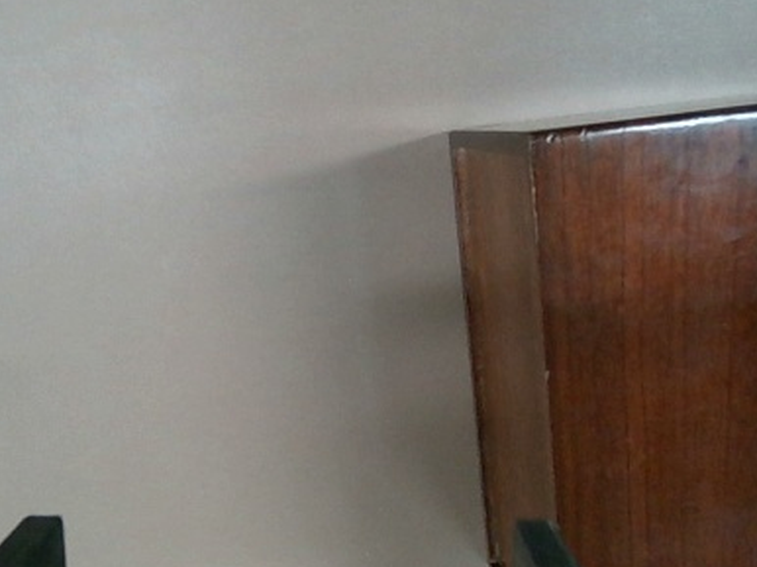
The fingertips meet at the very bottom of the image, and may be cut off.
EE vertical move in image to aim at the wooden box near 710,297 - Up
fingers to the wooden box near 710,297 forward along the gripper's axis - 19.4 cm
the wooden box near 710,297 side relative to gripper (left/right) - Right
